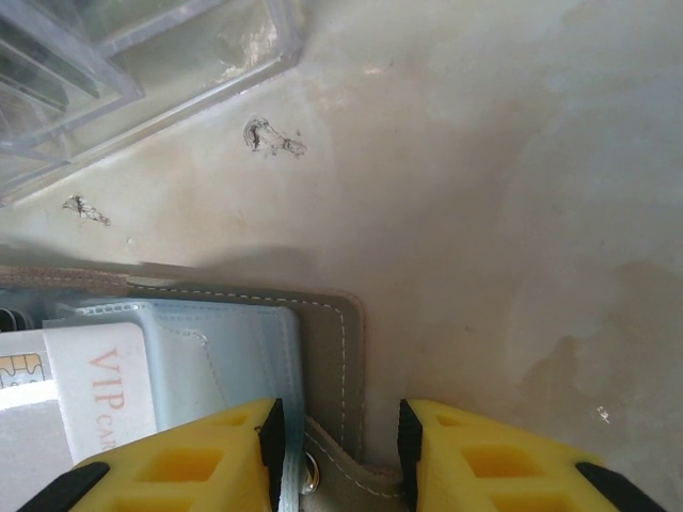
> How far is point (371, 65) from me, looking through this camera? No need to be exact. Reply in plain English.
The depth is 8 cm.
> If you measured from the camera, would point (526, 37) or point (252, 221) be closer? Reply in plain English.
It looks like point (526, 37) is nearer.
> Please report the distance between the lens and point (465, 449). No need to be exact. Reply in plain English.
Close to 7 cm.
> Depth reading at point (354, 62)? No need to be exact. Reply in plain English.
Estimated at 8 cm.
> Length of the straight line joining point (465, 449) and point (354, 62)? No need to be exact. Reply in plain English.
roughly 7 cm
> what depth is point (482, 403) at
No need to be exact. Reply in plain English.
Depth: 9 cm.
